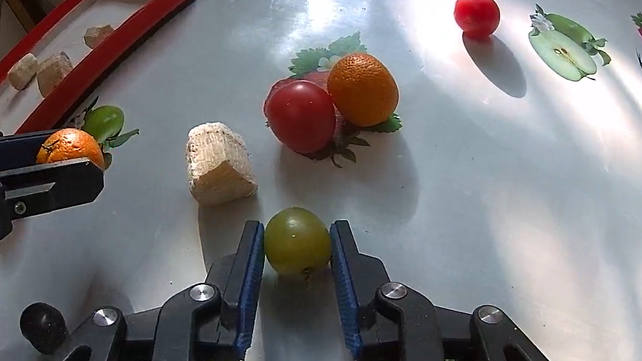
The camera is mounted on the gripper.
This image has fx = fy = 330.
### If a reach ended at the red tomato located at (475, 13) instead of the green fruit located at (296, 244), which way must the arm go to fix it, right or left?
left

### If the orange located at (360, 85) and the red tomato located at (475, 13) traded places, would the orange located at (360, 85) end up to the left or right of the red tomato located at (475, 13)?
right

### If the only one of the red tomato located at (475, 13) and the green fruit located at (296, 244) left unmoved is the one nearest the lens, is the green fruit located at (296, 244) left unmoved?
yes

